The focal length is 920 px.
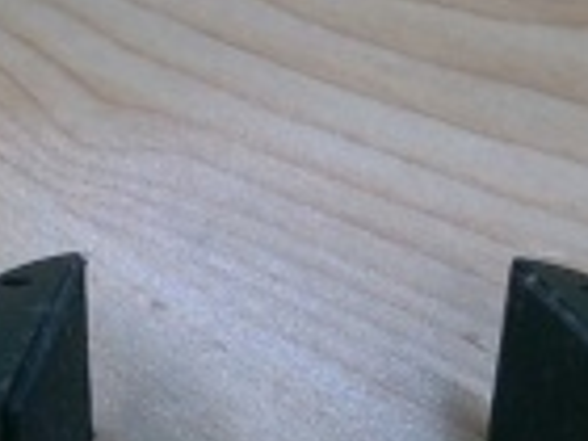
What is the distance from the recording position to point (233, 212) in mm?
126

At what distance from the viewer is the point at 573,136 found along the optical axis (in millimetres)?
137

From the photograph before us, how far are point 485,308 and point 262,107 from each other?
0.044m

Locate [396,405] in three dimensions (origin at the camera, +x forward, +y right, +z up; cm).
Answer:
(11.2, 1.2, -2.3)

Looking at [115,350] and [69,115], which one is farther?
[69,115]

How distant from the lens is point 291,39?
0.145m

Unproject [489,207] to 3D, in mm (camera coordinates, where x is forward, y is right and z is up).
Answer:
(129, 27, 1)

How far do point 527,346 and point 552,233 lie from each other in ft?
0.134

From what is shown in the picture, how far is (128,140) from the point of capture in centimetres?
13.2

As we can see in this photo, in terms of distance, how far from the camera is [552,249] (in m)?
0.125

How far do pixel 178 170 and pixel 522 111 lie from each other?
5.1 cm

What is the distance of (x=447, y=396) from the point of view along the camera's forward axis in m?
0.112

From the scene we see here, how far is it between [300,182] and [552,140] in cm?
3.7

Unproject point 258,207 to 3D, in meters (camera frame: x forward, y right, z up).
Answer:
(0.127, -0.005, 0.002)

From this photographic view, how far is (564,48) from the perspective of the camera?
0.147 m

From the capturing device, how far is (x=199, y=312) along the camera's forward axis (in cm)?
11.7

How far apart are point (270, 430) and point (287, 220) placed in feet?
0.100

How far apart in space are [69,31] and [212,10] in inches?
0.89

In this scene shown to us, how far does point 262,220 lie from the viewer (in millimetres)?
126

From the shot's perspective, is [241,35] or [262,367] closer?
[262,367]

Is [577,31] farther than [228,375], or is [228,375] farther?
[577,31]
